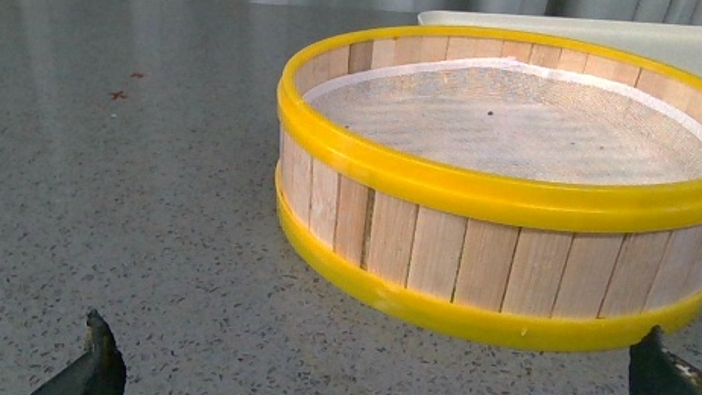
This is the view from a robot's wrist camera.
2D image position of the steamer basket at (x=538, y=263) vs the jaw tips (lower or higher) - higher
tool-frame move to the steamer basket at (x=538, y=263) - 7 cm right; 4 cm down; 10 cm forward
